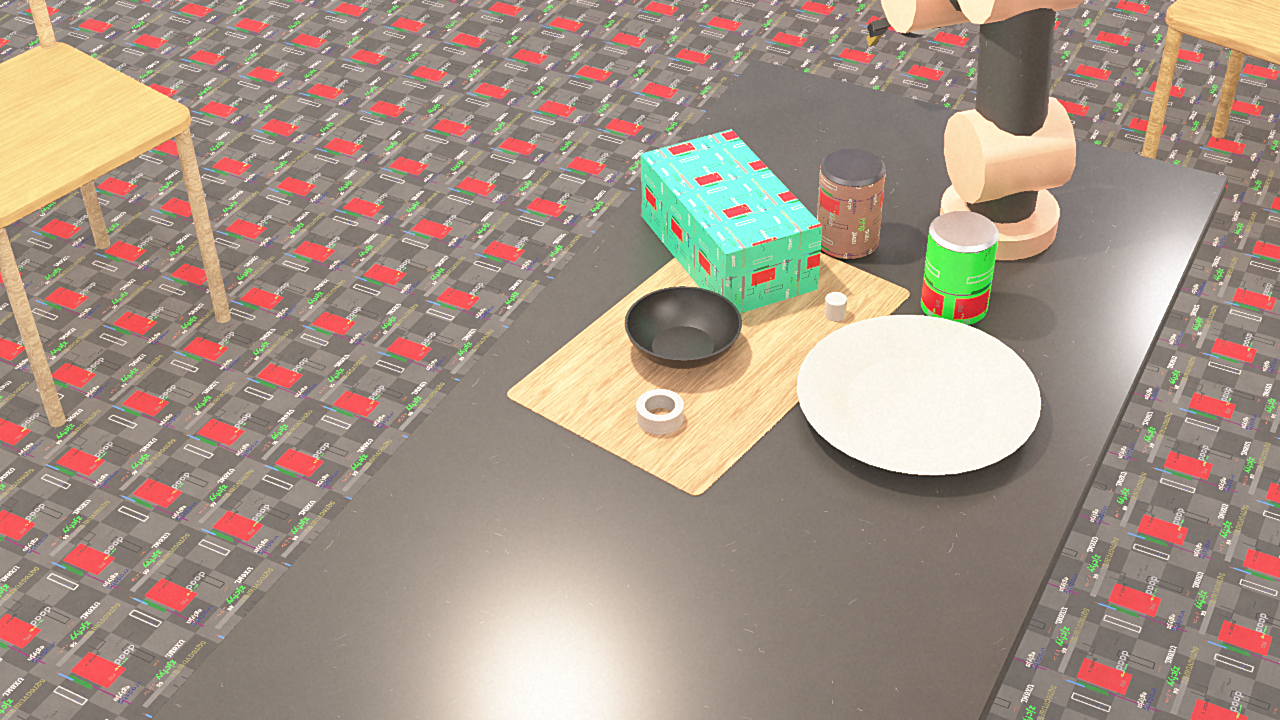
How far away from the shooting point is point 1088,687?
8.356 feet

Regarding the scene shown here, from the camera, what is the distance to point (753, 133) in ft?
7.123

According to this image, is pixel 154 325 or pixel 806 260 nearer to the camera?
pixel 806 260

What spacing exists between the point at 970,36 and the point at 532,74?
105.0 centimetres

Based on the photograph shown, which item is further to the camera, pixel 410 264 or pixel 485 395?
pixel 410 264

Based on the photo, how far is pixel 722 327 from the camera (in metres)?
1.847

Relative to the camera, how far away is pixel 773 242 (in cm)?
184.3

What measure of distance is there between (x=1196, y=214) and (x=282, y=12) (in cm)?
273.8

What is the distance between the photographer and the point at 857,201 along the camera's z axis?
1.902m

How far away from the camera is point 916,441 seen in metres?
1.719

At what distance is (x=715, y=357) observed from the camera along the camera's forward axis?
178.3cm

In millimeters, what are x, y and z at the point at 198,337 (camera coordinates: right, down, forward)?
(-839, -43, 3212)

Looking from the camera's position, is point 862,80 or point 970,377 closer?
point 970,377

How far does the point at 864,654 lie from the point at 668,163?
2.234 ft

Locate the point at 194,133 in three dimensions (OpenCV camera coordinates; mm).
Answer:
(-991, -504, 3758)

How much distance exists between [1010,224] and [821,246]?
21.9 cm

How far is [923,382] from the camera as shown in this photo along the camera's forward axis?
1.788 meters
